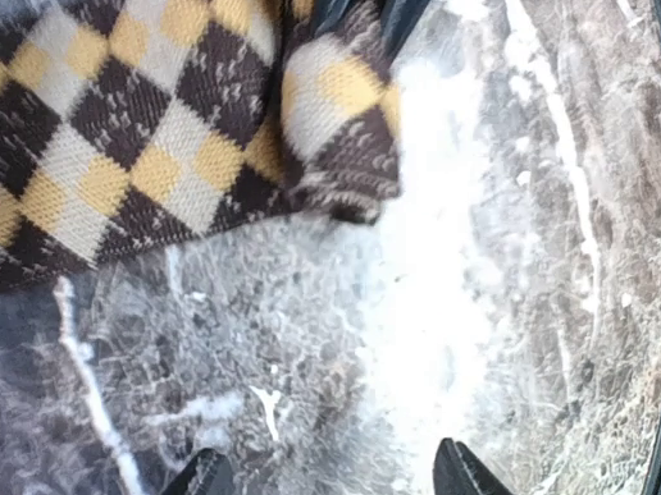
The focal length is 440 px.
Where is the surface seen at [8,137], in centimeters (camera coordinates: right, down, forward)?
(-8.6, -2.9, 9.3)

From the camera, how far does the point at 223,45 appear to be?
109mm

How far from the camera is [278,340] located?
0.384ft

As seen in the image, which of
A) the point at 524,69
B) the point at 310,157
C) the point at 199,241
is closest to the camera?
the point at 310,157

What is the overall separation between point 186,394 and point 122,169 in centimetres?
6.2

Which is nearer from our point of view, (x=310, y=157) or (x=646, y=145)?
(x=310, y=157)

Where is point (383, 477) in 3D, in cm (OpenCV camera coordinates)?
(1.7, 7.2, 12.5)

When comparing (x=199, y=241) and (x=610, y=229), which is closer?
(x=199, y=241)

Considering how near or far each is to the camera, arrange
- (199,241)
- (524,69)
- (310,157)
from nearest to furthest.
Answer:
(310,157) → (199,241) → (524,69)

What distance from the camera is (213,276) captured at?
0.370 feet

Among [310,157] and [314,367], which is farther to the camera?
[314,367]

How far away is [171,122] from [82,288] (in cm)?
5.0

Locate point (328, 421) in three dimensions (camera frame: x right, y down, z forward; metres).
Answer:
(0.000, 0.050, 0.121)

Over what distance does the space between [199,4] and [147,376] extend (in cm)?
10.5

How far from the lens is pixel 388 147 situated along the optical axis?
0.307 ft

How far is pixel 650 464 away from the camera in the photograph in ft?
0.518

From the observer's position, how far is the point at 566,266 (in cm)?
13.9

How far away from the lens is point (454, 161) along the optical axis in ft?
0.421

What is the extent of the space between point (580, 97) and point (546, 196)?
0.146ft

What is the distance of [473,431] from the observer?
13.2cm

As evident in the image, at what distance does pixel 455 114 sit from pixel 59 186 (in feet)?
0.378

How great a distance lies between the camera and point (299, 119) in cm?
9.2

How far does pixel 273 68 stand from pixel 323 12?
0.028 metres
